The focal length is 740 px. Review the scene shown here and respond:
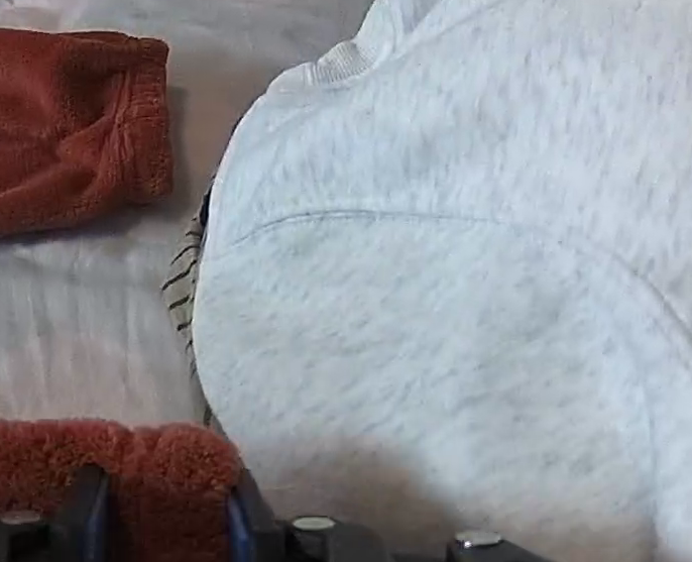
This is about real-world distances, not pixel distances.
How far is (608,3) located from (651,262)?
0.087 meters

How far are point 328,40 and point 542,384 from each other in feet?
1.235

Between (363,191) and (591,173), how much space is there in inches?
3.06

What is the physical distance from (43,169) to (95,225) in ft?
0.135

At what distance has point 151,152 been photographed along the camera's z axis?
351 millimetres

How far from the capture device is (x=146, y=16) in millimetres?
492

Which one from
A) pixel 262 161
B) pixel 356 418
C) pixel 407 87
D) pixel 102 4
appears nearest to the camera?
pixel 356 418

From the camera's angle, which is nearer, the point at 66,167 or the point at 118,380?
the point at 118,380

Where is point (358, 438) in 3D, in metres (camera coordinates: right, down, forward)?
(0.004, 0.040, 0.192)

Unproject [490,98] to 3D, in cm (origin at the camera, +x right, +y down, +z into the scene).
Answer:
(4.2, -5.0, 20.5)

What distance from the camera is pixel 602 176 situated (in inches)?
6.82

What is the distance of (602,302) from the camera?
16.4cm

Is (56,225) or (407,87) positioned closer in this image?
(407,87)

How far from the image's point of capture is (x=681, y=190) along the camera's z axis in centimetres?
15.8

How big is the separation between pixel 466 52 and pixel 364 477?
0.123 m

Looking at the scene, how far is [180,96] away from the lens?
43.1cm

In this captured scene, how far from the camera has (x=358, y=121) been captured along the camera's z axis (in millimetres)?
232

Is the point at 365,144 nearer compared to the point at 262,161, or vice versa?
the point at 365,144

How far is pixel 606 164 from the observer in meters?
0.174

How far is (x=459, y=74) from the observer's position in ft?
0.703

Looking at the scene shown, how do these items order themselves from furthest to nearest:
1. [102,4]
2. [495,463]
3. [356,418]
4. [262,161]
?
[102,4], [262,161], [356,418], [495,463]

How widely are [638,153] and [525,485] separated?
0.080 metres

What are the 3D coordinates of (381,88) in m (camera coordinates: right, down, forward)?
(0.013, -0.060, 0.233)
